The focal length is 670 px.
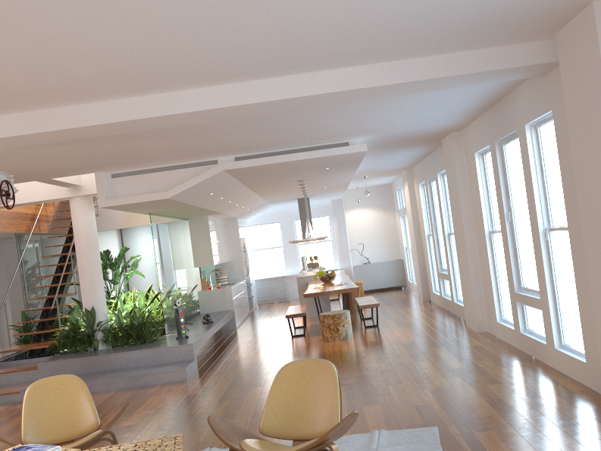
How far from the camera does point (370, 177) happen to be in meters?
14.7

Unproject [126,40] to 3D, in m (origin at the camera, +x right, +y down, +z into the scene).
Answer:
(-1.00, -1.07, 3.90)

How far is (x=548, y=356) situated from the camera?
258 inches

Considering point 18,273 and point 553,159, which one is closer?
point 553,159

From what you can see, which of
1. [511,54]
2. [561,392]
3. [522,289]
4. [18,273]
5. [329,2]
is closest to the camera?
[329,2]

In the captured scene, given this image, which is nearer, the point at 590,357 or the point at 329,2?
the point at 329,2

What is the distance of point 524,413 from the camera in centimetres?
508

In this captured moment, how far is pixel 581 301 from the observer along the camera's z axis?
5.50m

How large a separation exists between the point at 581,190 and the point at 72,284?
392 inches

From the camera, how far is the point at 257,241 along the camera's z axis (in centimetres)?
1844

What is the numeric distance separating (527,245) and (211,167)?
3.92 metres

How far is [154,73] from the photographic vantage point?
15.3 feet

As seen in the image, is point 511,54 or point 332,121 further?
point 332,121

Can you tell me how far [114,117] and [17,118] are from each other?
76cm

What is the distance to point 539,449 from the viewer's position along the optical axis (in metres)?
4.27

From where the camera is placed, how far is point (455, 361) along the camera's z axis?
729 centimetres

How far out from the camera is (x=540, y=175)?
634cm

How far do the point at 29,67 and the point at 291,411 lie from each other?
2705mm

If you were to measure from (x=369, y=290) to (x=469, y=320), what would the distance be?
27.1 ft

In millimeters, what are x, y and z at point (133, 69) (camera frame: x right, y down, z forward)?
(-1112, -1040, 4495)

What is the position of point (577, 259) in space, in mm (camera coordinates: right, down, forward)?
(2258, 278, 5472)

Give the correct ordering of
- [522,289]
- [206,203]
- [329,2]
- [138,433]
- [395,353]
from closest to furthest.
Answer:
[329,2] → [138,433] → [522,289] → [395,353] → [206,203]

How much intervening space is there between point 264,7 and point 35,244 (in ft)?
30.9
